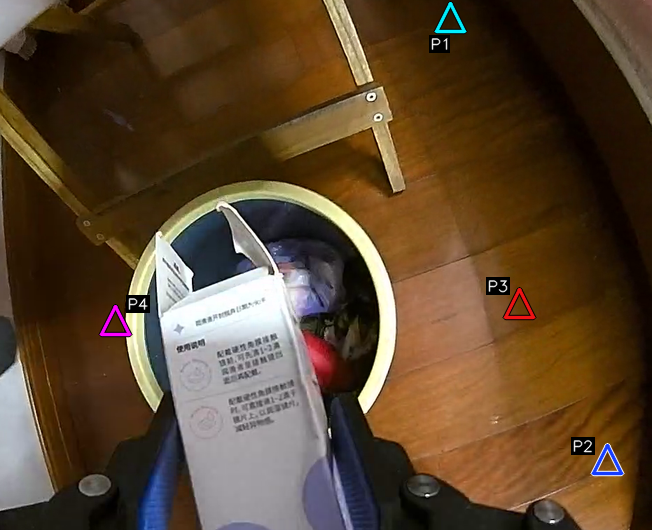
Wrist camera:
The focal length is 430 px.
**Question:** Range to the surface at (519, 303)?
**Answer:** approx. 587 mm

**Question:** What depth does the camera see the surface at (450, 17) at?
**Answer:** approx. 684 mm

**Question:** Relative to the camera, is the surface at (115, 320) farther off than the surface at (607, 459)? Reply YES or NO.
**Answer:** YES

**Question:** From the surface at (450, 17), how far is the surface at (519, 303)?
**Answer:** approx. 515 mm

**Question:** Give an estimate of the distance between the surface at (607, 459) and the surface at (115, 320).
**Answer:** approx. 867 mm

